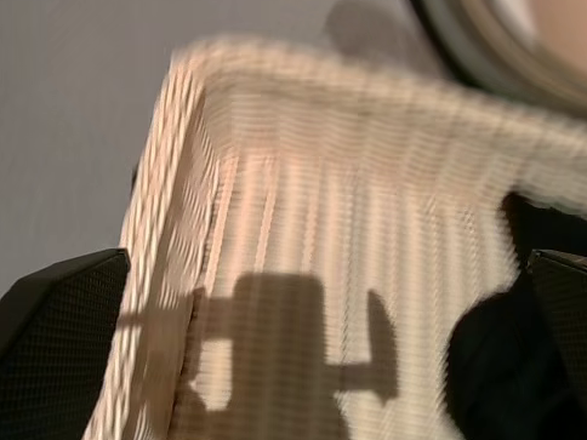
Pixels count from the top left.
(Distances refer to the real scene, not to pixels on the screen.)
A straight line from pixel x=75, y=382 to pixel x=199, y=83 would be 15.3 cm long.
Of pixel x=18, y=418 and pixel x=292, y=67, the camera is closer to pixel x=18, y=418.
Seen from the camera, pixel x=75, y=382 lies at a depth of 8.3 cm.
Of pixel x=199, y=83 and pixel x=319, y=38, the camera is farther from pixel x=319, y=38.
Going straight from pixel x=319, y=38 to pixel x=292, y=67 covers 51.9 cm.
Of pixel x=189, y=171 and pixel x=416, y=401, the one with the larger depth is pixel x=416, y=401.
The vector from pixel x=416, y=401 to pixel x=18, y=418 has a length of 21.7 cm.
